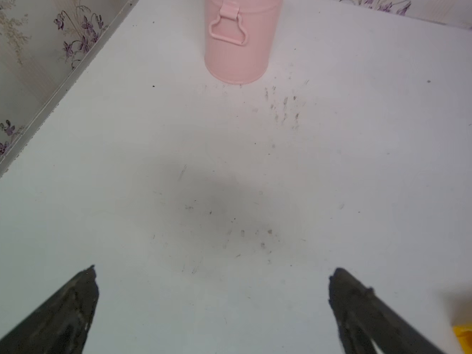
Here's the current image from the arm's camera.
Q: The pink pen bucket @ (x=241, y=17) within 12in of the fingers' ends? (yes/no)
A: Yes
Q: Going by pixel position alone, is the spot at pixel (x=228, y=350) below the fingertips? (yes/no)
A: Yes
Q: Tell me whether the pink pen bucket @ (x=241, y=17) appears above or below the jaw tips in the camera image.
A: Above
